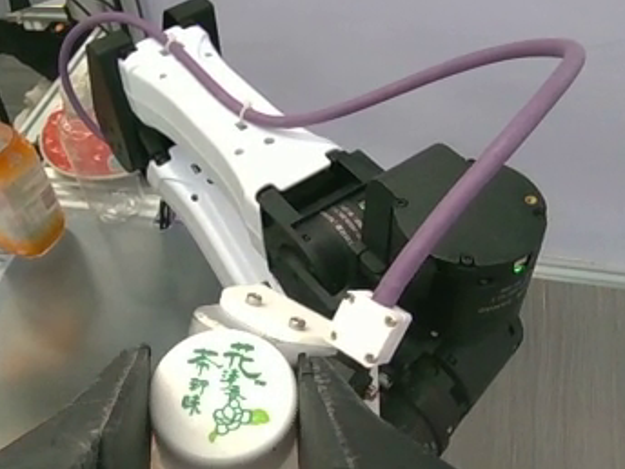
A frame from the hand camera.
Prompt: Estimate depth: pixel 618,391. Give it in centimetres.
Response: 66.7

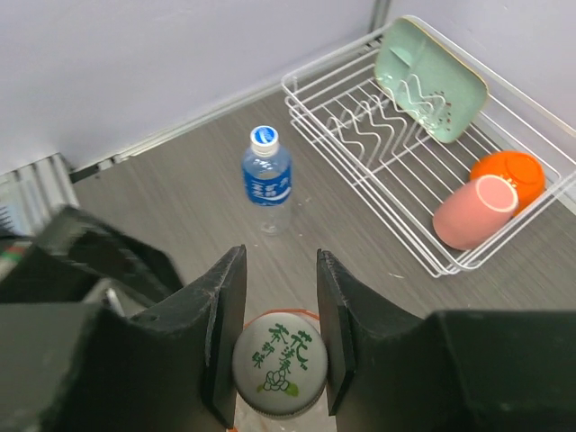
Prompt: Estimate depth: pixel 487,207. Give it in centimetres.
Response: 45.1

